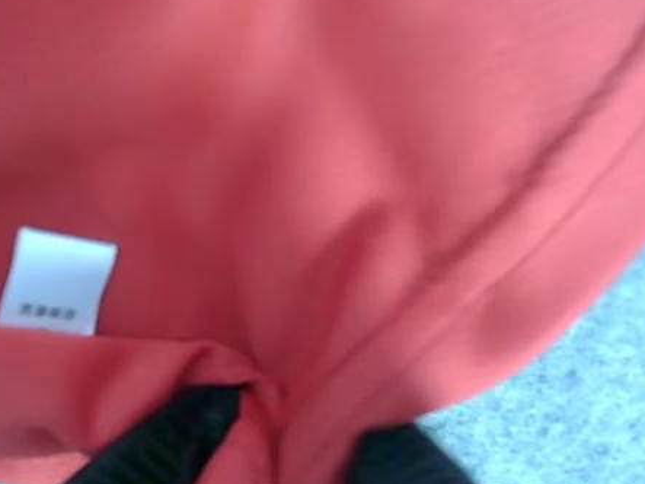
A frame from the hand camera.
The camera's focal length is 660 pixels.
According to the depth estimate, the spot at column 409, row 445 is ten centimetres from the camera.
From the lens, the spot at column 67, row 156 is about twelve centimetres away.
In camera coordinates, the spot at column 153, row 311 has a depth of thirteen centimetres.
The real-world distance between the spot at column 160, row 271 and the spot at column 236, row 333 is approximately two centimetres.
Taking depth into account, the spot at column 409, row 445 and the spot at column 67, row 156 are eight centimetres apart.
